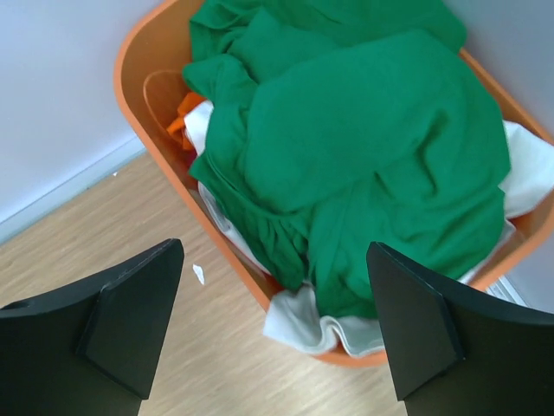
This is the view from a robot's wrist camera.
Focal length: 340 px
Q: What's the approach-axis offset to the cloth @ (343, 103) from the fingertips?
A: 13.1 cm.
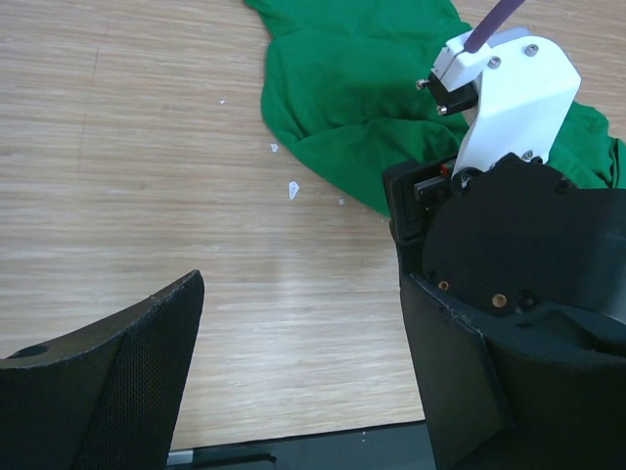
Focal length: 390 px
Q: What's the approach-axis offset to the cloth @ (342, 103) from the fingertips?
A: 24.1 cm.
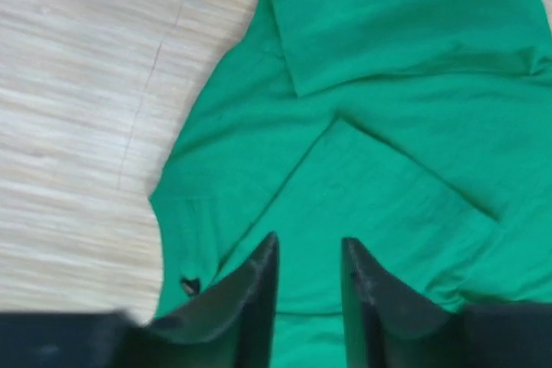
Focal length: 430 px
Q: What's the approach-axis offset to the green t-shirt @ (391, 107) from the fingertips?
A: 14.3 cm.
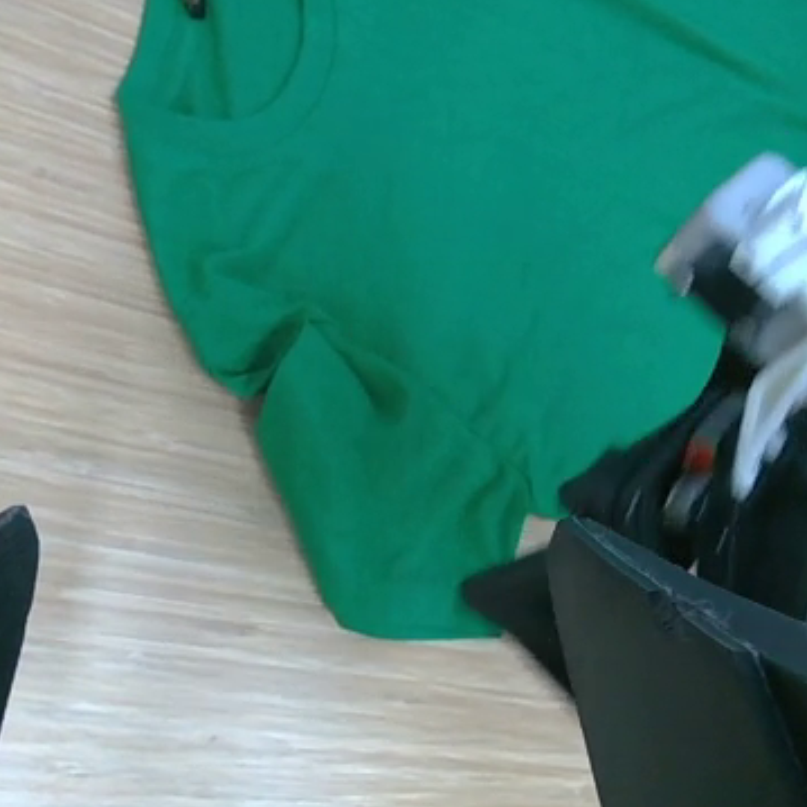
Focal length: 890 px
Q: What's the approach-axis offset to the sleeve from the fingertips?
A: 16.3 cm.
